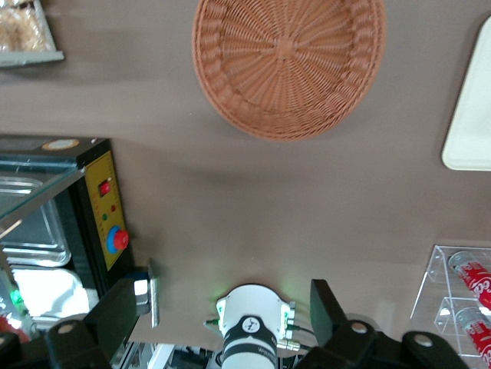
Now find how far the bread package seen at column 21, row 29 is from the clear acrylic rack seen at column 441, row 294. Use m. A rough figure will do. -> 1.01
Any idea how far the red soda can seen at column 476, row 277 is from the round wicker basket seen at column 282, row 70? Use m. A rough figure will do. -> 0.55
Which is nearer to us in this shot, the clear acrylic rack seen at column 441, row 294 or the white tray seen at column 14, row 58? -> white tray
